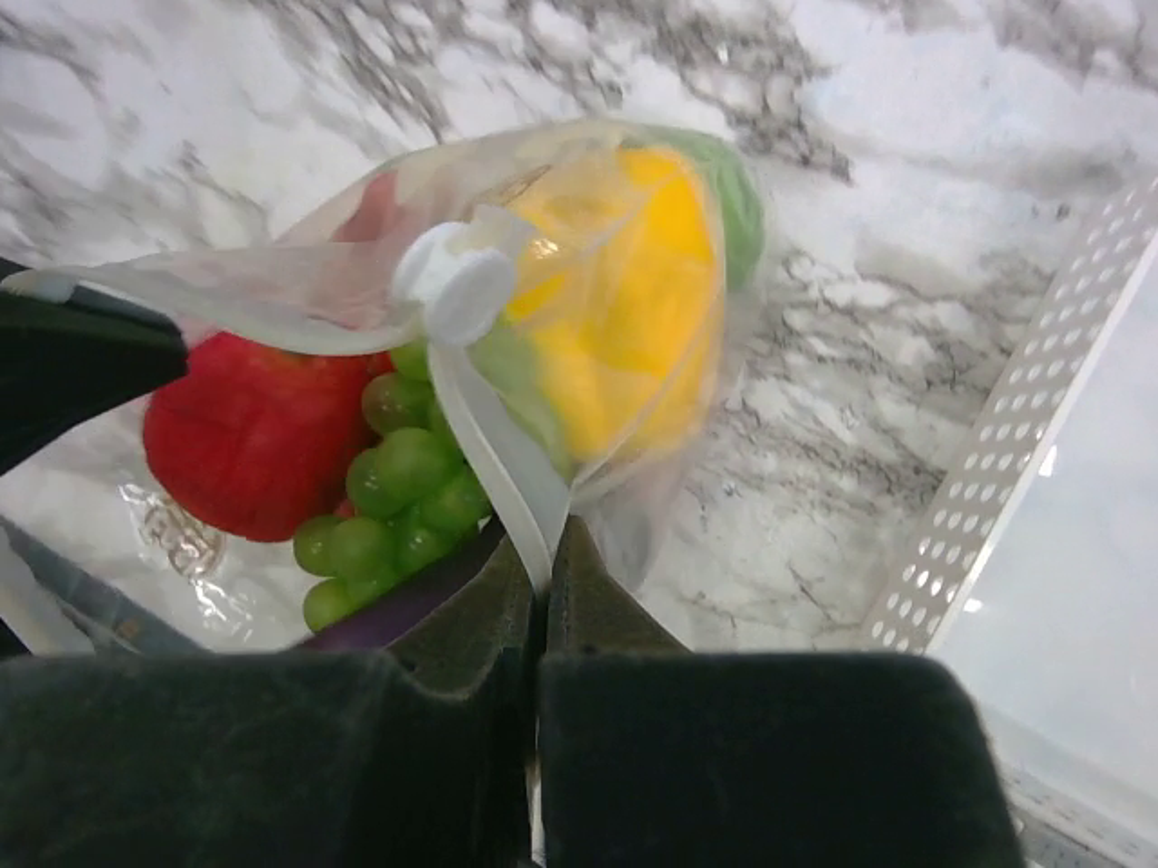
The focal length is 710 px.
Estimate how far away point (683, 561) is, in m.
0.356
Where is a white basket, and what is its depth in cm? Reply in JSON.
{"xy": [1063, 637], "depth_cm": 34.7}
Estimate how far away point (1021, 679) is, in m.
0.348
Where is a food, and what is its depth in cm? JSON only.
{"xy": [256, 438], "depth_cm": 19.5}
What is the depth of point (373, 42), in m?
0.361
